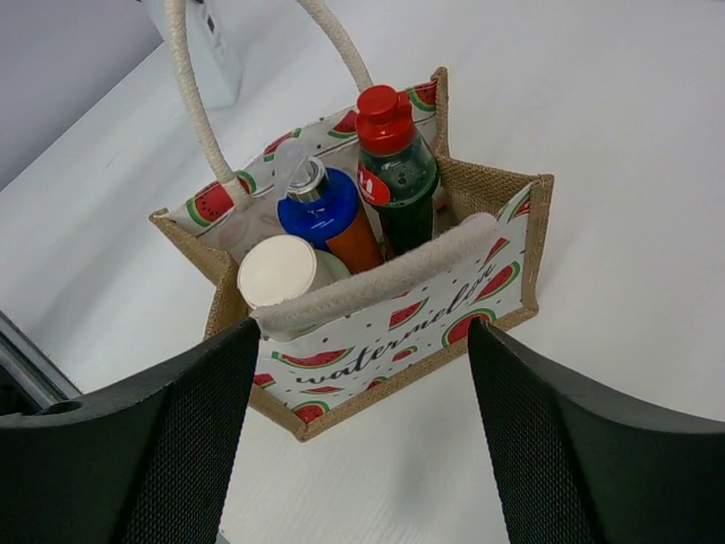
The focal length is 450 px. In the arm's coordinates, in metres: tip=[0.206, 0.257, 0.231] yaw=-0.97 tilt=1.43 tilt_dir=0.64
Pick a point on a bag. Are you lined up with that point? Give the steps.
Bag: pixel (397, 320)
Going straight down, the gripper lands at: (436, 441)
Offset right in the picture ≈ -0.005 m
Offset up in the picture ≈ 0.047 m
Picture right, in the arm's axes = (cos(yaw), sin(yaw)) = (cos(-0.97), sin(-0.97)) = (0.565, -0.825)
Picture up, in the arm's axes = (-sin(yaw), cos(yaw)) = (0.825, 0.565)
Move = offset right × picture right + offset up × picture up = -0.005 × (0.565, -0.825) + 0.047 × (0.825, 0.565) = (0.036, 0.031) m
Target = tip + move = (0.206, 0.257) + (0.036, 0.031) = (0.242, 0.288) m
Distance to move = √(0.036² + 0.031²) = 0.048 m
Lined up (within 0.02 m)? 0.048 ≥ 0.02, so no
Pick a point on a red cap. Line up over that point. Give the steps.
Red cap: pixel (383, 124)
Going straight down, the gripper lands at: (436, 441)
Offset right in the picture ≈ 0.005 m (as if seen from straight overhead; perspective puts the point's pixel left of the landing spot)
Offset up in the picture ≈ 0.120 m
Picture right, in the arm's axes = (cos(yaw), sin(yaw)) = (cos(-0.97), sin(-0.97)) = (0.565, -0.825)
Picture up, in the arm's axes = (-sin(yaw), cos(yaw)) = (0.825, 0.565)
Move = offset right × picture right + offset up × picture up = 0.005 × (0.565, -0.825) + 0.120 × (0.825, 0.565) = (0.102, 0.064) m
Target = tip + move = (0.206, 0.257) + (0.102, 0.064) = (0.308, 0.321) m
Distance to move = √(0.102² + 0.064²) = 0.120 m
Already lined up (within 0.02 m)? 0.120 ≥ 0.02, so no
